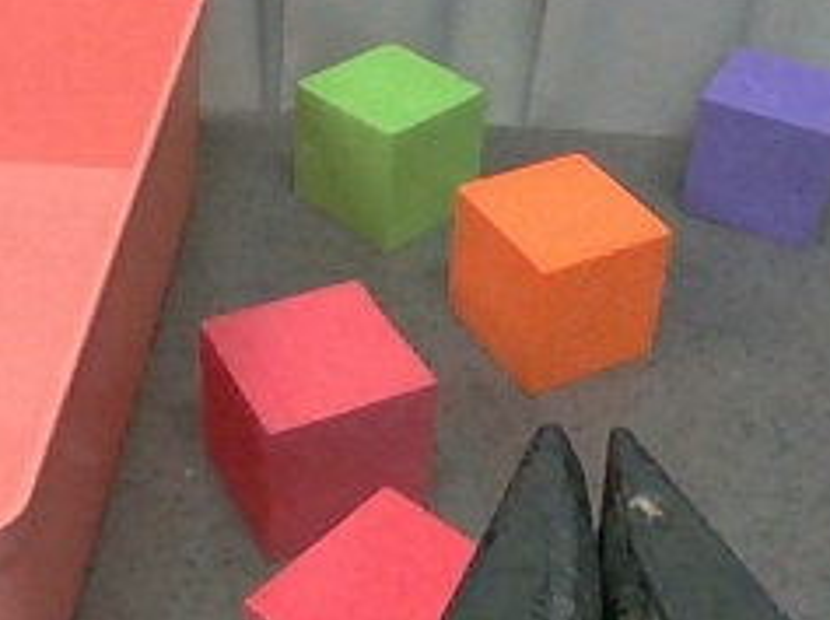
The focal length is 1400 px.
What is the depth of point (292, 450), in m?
0.435
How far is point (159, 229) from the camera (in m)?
0.528
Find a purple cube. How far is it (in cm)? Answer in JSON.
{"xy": [775, 113], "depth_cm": 61.1}
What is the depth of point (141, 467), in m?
0.494
